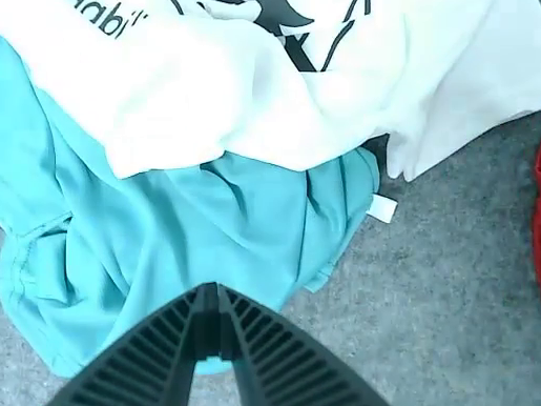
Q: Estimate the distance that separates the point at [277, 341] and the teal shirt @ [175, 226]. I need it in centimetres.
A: Going straight from the point at [277, 341] to the teal shirt @ [175, 226] covers 15.0 cm.
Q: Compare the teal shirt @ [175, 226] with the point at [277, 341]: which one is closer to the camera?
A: Of the teal shirt @ [175, 226] and the point at [277, 341], the shallower in depth is the point at [277, 341].
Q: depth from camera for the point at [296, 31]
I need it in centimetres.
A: By my estimate, the point at [296, 31] is 22.7 cm from the camera.
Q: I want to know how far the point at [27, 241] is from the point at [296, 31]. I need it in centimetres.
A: The distance from the point at [27, 241] to the point at [296, 31] is 18.7 cm.
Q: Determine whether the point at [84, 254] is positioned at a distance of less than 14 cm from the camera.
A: no
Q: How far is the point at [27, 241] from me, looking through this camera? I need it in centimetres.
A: Along the camera's viewing axis, the point at [27, 241] is 26.5 cm out.
